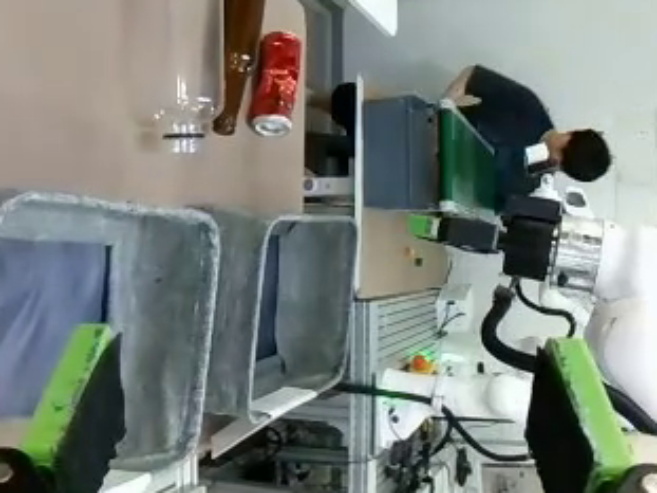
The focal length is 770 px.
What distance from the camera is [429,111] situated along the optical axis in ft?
7.22

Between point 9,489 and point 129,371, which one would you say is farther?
point 129,371

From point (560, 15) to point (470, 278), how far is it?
4.106ft

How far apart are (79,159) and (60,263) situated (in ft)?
0.31

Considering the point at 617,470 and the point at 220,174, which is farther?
the point at 220,174

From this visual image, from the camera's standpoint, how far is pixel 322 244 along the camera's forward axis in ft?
3.39

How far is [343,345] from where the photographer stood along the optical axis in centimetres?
103.8

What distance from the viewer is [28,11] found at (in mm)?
563

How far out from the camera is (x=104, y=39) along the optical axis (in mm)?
664

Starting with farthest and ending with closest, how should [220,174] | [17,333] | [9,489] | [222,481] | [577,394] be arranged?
[222,481], [220,174], [17,333], [577,394], [9,489]

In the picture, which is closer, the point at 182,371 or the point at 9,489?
the point at 9,489

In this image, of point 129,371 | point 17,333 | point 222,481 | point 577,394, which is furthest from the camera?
point 222,481

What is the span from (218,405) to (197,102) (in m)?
0.32

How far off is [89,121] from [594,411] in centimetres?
60.3

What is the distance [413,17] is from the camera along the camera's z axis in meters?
3.52

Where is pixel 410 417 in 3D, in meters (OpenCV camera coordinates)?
(0.249, 0.516, 2.263)

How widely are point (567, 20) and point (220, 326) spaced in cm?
293.0

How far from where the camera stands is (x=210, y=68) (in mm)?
838

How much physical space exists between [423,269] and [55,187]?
6.908ft

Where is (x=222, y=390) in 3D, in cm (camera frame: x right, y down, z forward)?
(-10.8, 15.0, 78.2)

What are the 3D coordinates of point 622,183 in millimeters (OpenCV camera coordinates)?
(1282, -253, 3175)

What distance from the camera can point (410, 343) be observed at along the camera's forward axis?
8.303ft

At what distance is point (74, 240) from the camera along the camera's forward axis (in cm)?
62.2
